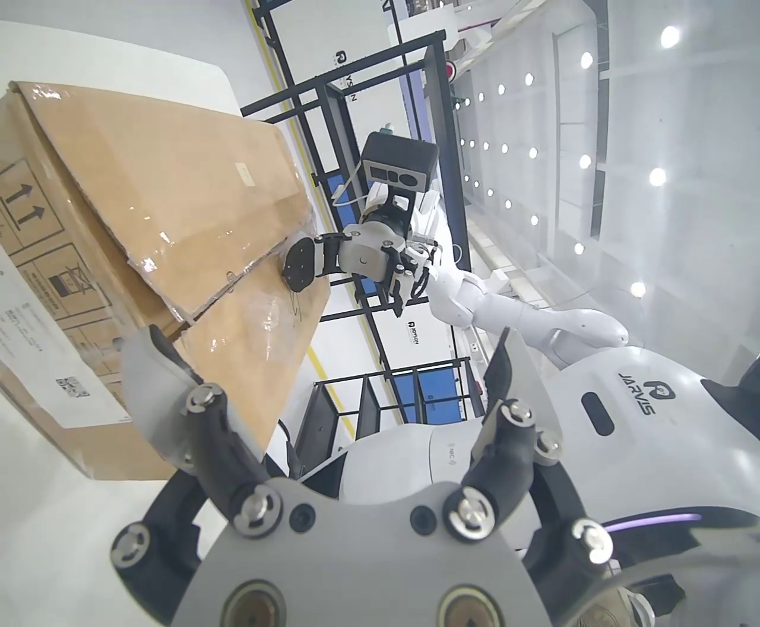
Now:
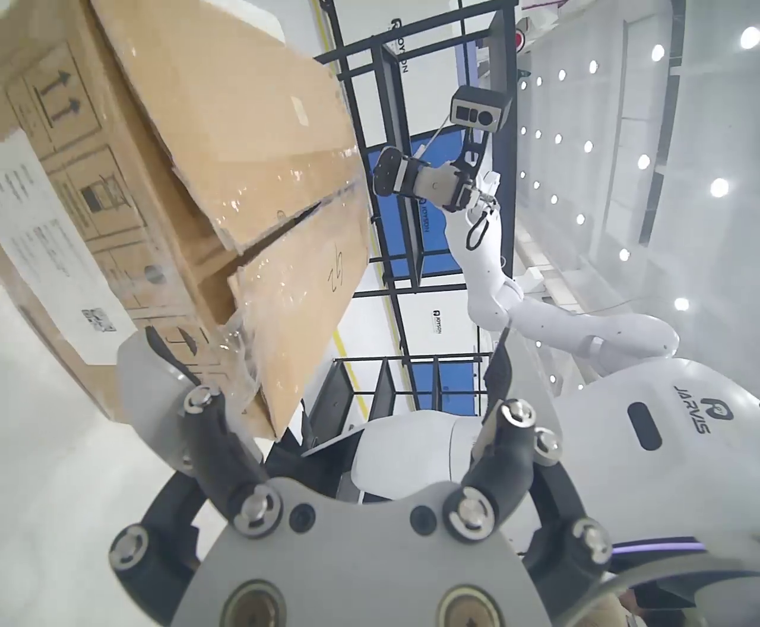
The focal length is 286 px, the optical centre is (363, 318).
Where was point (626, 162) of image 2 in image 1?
[569, 164]
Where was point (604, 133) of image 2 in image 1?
[546, 139]
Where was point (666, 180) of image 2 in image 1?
[608, 176]
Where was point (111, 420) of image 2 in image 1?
[91, 479]
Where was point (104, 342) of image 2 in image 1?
[79, 406]
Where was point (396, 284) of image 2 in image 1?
[369, 301]
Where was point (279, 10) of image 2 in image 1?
[227, 49]
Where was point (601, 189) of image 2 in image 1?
[549, 191]
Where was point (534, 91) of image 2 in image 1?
[477, 106]
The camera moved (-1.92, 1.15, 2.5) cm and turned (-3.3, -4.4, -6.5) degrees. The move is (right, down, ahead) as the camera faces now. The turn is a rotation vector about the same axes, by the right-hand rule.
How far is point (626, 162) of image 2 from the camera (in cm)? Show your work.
Match in image 1: (569, 164)
Lens distortion: too large to triangulate
Depth: about 365.7 cm
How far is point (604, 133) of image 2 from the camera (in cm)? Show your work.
Match in image 1: (546, 139)
Lens distortion: too large to triangulate
Depth: about 381.5 cm
